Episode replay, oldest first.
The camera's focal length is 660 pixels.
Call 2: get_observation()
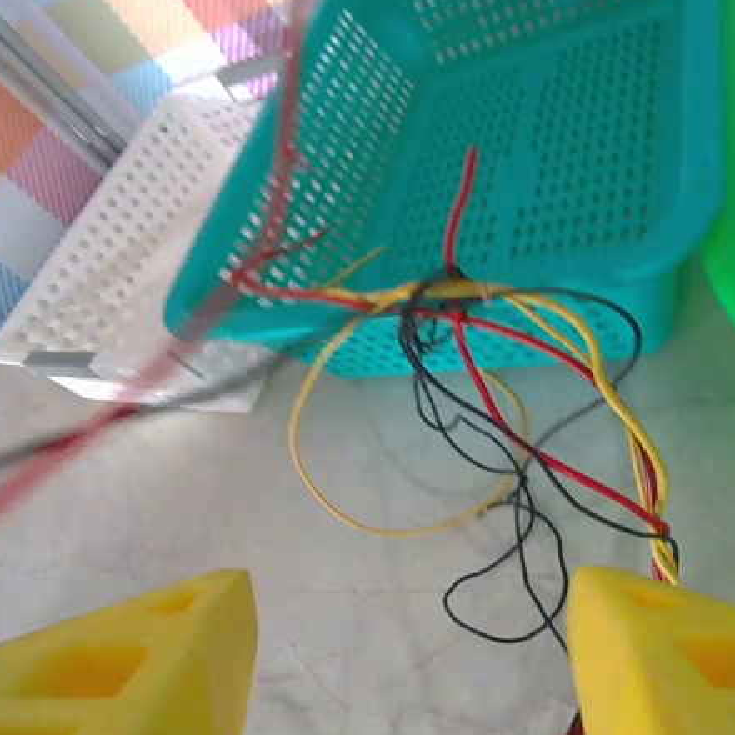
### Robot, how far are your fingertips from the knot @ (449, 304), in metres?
0.151 m

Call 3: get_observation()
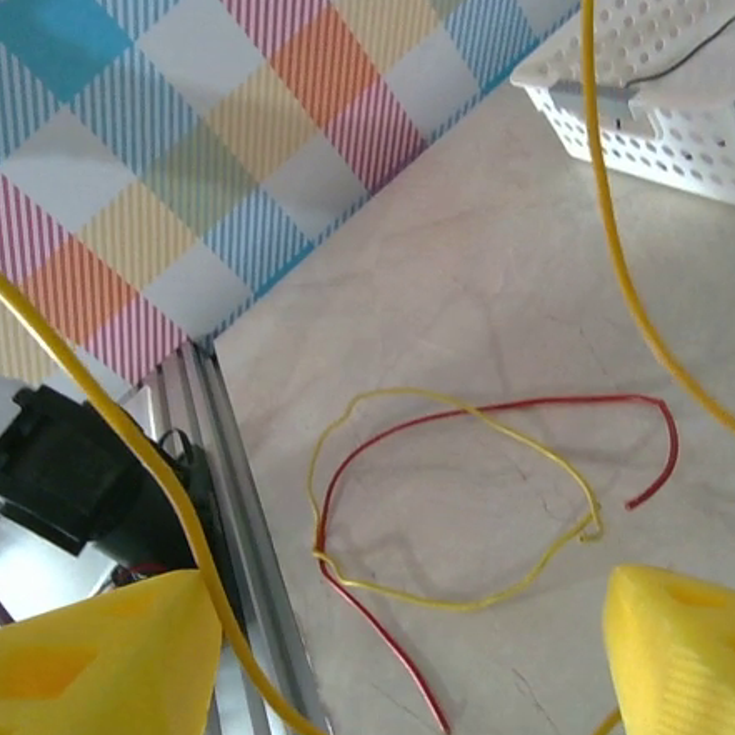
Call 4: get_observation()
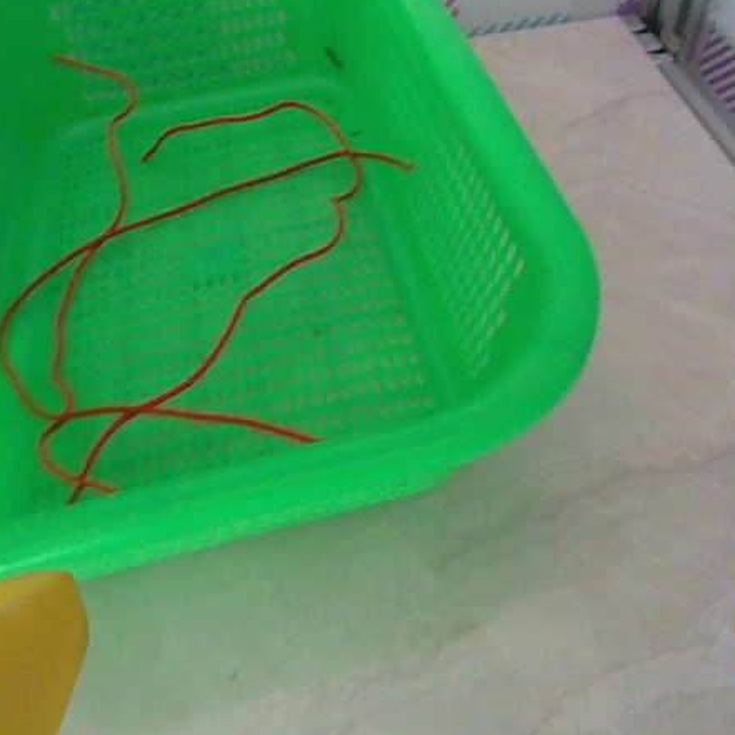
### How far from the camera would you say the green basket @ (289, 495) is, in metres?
0.162 m

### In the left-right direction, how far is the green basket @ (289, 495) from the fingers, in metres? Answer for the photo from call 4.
Left by 0.029 m

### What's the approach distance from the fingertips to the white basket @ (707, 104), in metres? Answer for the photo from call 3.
0.265 m

